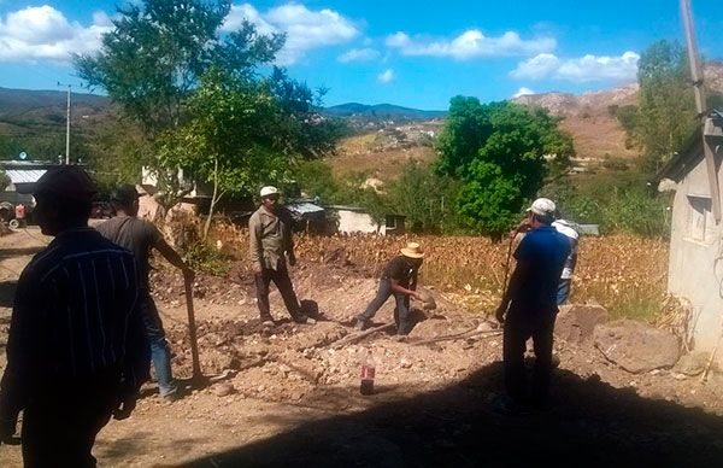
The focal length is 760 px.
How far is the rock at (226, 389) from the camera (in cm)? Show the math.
Opposite edges: (212, 392), (234, 387)
Actual size: about 20.9 cm
Size in the image = sqrt((234 - 212)^2 + (392 - 387)^2) = 23 px
Distance = focal length * actual size / size in the image = 760 * 20.9 / 23 = 690.6 cm
